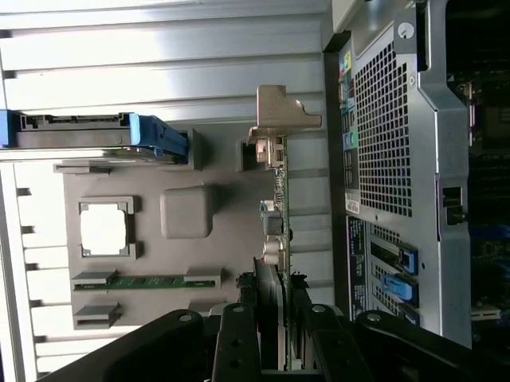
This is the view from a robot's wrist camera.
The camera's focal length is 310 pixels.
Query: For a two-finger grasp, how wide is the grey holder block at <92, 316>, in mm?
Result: 24 millimeters
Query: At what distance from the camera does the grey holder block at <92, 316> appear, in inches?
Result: 11.9 inches
